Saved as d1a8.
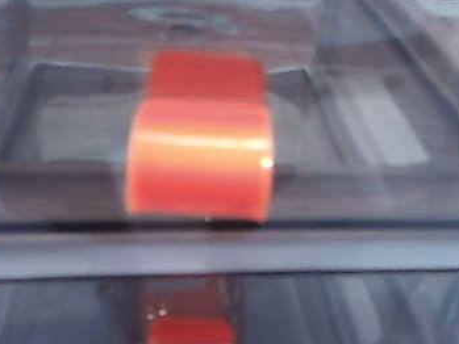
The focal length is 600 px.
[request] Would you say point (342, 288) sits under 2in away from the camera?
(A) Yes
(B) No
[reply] B
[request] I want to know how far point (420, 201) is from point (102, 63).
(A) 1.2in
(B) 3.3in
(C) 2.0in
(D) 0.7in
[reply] C
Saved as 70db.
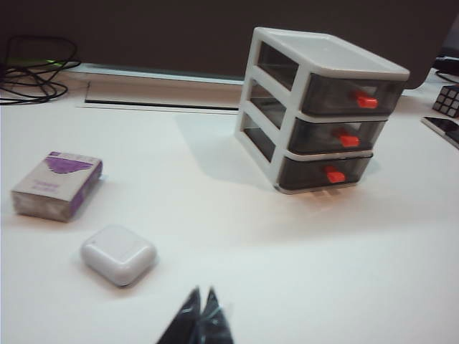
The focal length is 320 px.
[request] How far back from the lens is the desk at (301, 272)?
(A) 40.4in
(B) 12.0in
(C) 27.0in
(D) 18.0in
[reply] B
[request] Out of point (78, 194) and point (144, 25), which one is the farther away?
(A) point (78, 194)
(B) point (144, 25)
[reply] B
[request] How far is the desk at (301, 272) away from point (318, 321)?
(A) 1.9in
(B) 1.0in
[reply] A
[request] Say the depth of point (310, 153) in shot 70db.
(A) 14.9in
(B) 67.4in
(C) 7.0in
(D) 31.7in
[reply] A
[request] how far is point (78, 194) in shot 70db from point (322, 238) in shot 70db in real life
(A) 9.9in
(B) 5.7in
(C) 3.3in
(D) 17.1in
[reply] A
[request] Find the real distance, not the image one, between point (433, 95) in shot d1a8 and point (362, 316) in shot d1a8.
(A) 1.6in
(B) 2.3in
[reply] A
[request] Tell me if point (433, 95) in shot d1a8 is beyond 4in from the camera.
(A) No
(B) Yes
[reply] A
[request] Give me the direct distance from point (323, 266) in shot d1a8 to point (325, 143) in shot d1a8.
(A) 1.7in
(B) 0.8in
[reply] B
